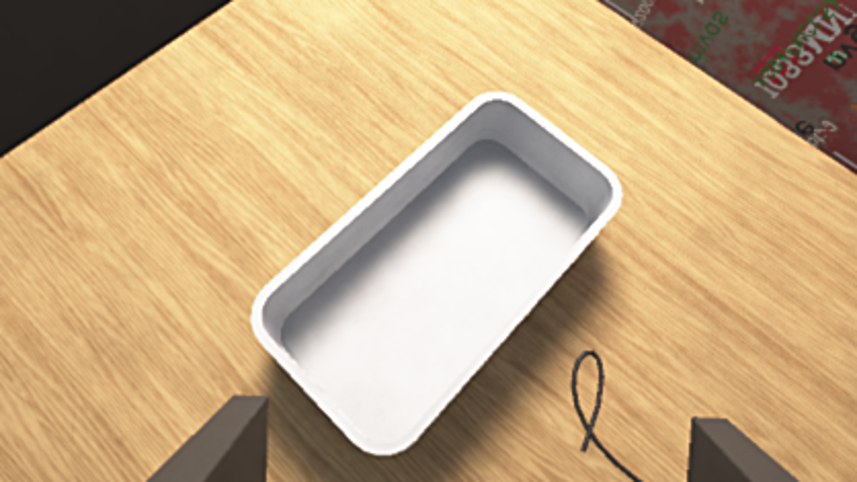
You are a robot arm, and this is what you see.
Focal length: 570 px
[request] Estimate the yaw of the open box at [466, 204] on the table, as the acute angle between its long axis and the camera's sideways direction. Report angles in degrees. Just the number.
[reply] 47
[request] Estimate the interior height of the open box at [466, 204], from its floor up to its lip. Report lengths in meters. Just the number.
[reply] 0.056
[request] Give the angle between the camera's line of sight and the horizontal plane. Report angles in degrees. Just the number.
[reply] 69
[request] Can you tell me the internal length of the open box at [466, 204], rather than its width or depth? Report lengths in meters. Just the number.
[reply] 0.225
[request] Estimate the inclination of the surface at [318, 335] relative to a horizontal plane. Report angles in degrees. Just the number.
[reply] 0
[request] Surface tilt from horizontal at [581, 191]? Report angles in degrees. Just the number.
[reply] 89
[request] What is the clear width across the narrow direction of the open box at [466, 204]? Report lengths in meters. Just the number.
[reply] 0.114
